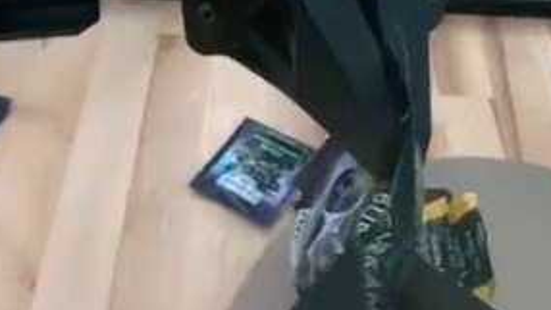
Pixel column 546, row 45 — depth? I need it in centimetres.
approximately 54.2 cm
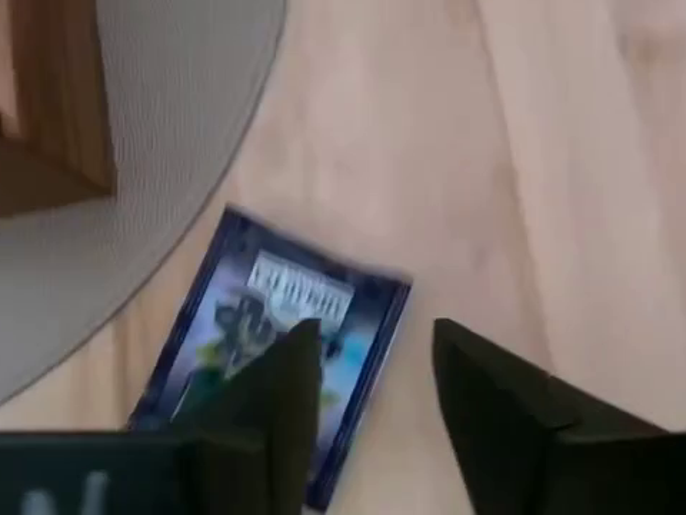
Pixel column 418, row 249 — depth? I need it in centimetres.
approximately 15.2 cm
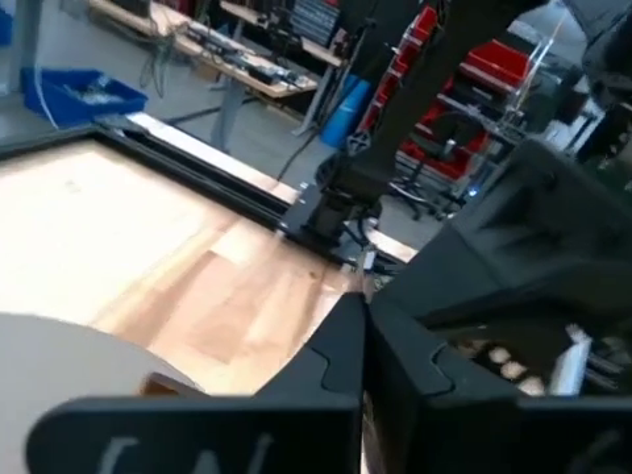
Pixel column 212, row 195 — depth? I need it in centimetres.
approximately 62.7 cm
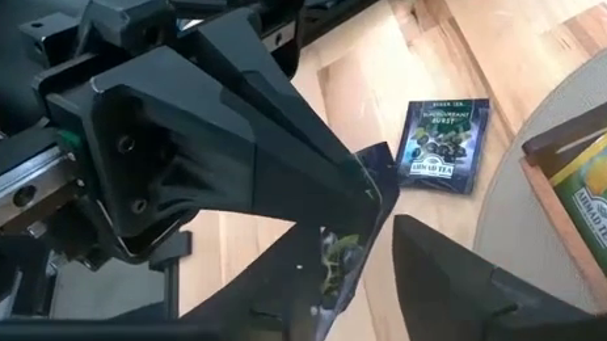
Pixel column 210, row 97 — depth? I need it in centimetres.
approximately 11.5 cm
